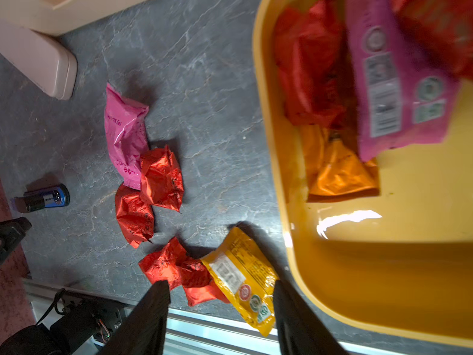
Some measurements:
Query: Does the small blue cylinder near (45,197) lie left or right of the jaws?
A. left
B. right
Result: A.
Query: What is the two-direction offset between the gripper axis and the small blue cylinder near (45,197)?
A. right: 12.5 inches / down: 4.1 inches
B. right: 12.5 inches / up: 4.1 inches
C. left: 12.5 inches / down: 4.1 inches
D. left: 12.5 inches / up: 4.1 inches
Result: C.
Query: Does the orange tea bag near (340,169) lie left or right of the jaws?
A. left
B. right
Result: B.
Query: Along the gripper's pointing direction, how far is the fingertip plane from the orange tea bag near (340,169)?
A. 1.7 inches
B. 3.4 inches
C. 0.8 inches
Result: B.
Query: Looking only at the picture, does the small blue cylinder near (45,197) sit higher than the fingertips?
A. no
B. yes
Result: B.
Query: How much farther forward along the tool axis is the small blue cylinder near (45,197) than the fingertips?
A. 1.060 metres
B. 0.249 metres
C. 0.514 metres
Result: B.
